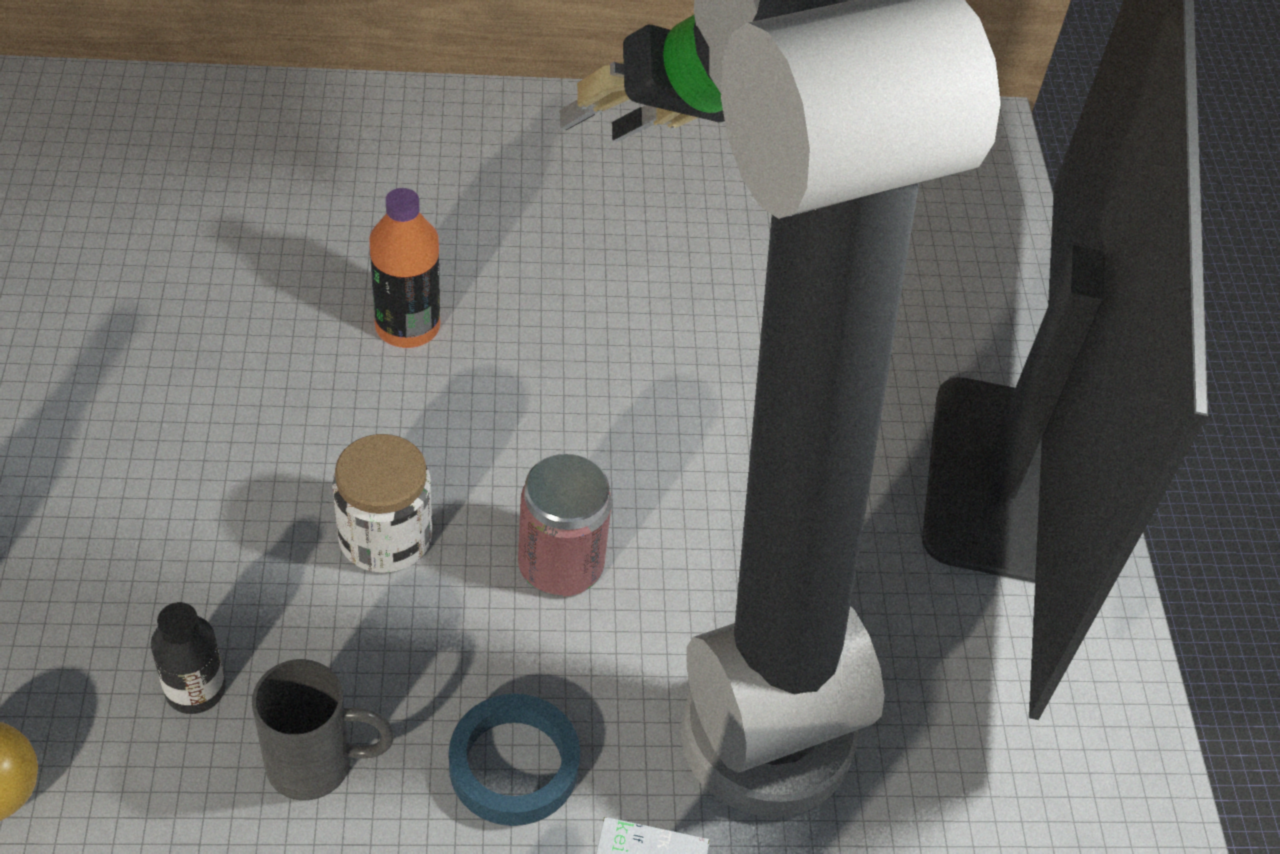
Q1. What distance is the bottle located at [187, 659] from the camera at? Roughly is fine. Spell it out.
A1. One hundred twenty-eight centimetres

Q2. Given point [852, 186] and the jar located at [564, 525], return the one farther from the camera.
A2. The jar located at [564, 525]

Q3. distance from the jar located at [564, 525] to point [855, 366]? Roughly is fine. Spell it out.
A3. Forty centimetres

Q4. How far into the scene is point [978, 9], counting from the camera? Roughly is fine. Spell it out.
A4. One hundred eighty centimetres

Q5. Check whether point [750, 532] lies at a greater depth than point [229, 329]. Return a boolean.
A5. False

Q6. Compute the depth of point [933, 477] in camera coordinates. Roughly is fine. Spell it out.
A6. One hundred fifty-four centimetres

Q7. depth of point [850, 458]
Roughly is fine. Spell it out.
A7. One hundred eight centimetres

